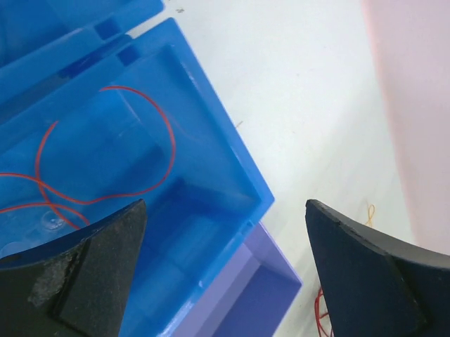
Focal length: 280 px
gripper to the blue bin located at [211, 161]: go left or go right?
left
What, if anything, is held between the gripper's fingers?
Nothing is held between them.
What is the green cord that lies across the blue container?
The cord is red, not green.
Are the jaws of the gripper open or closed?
They are open.
